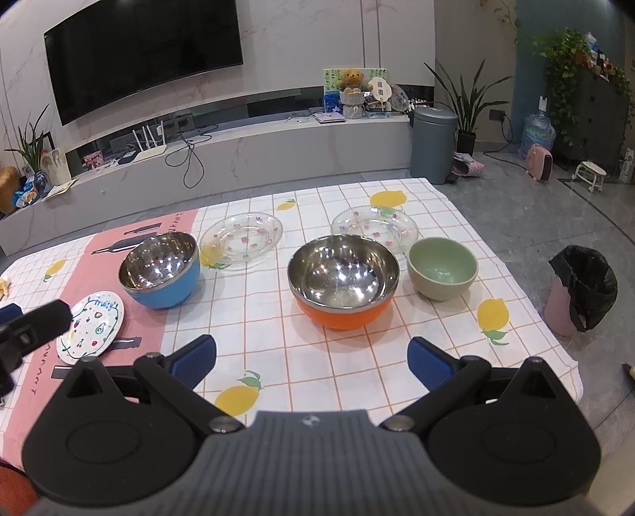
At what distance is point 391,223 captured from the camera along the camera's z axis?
0.493 m

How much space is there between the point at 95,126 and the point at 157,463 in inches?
81.49

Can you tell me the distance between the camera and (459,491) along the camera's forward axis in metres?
0.034

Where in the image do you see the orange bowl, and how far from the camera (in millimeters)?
(342, 278), 359 millimeters

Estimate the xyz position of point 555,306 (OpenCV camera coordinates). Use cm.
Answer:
(74.8, 12.0, 68.4)

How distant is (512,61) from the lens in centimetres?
135.6

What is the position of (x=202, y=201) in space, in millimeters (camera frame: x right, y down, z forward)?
(-593, -359, 1508)

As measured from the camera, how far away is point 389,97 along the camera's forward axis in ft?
4.873

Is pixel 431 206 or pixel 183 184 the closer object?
pixel 431 206

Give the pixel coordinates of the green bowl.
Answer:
(441, 272)

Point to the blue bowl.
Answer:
(160, 270)

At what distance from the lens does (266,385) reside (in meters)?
0.300

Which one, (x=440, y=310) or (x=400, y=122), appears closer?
(x=440, y=310)

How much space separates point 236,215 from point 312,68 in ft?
4.396

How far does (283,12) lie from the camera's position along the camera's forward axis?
1163 millimetres

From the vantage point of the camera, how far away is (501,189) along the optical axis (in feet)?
4.601

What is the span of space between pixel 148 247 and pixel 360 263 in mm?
311

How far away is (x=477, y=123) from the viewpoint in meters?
1.722

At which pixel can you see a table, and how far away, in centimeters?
[357,369], 30.8 centimeters

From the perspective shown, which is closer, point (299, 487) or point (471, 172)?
point (299, 487)

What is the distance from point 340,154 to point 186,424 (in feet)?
5.310

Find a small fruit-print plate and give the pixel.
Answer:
(92,326)
